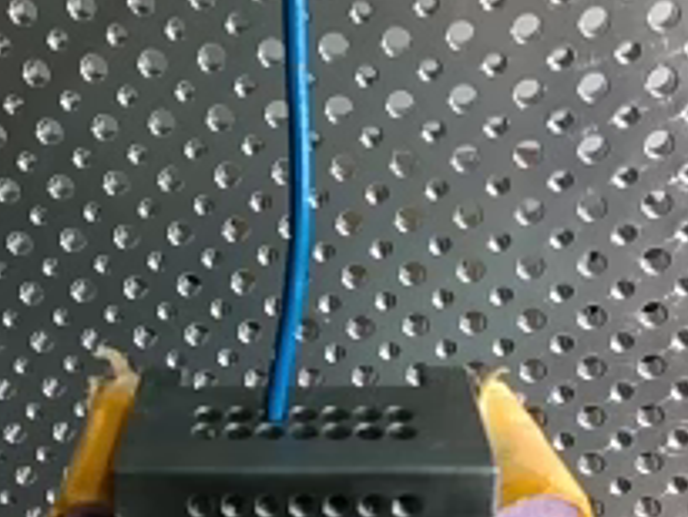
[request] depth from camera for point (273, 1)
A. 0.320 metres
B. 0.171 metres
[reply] A. 0.320 metres
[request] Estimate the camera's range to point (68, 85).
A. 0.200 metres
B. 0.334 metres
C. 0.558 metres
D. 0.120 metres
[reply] B. 0.334 metres
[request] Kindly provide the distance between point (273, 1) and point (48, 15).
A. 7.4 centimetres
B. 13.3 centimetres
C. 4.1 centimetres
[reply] A. 7.4 centimetres
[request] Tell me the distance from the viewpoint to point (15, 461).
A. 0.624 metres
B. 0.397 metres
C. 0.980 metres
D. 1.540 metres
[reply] B. 0.397 metres
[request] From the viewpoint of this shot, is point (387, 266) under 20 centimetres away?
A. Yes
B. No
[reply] B. No
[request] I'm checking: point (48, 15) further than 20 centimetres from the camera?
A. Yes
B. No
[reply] A. Yes
